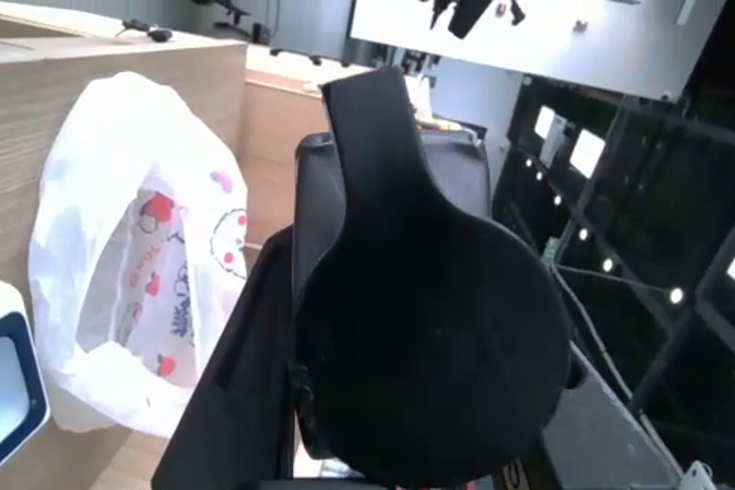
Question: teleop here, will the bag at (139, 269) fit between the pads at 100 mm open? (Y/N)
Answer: N

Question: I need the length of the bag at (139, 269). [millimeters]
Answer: 327 mm

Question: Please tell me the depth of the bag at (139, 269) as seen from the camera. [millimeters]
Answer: 547 mm

